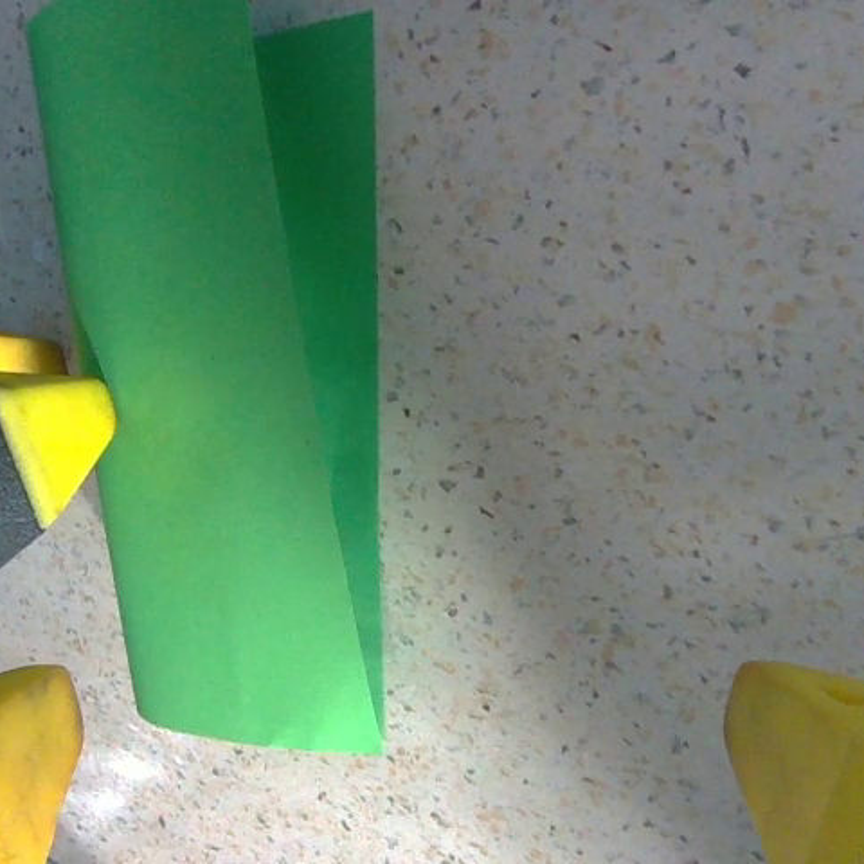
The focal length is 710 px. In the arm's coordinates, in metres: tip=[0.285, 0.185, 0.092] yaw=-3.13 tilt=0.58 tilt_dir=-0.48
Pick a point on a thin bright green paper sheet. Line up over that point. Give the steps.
Thin bright green paper sheet: pixel (220, 279)
Where the gripper would land: (579, 526)
Offset right in the image ≈ -0.077 m
Offset up in the image ≈ 0.057 m
Image right, in the arm's axes = (cos(yaw), sin(yaw)) = (cos(-3.13), sin(-3.13)) = (-1.000, -0.012)
Image up, in the arm's axes = (-sin(yaw), cos(yaw)) = (0.012, -1.000)
Move = offset right * image right + offset up * image up = -0.077 * (-1.000, -0.012) + 0.057 * (0.012, -1.000) = (0.078, -0.056) m
Target = tip + move = (0.285, 0.185) + (0.078, -0.056) = (0.363, 0.129) m
Distance to move = sqrt(0.078^2 + (-0.056)^2) = 0.096 m
Lined up to begin with (within 0.02 m)? 0.096 >= 0.02, so no
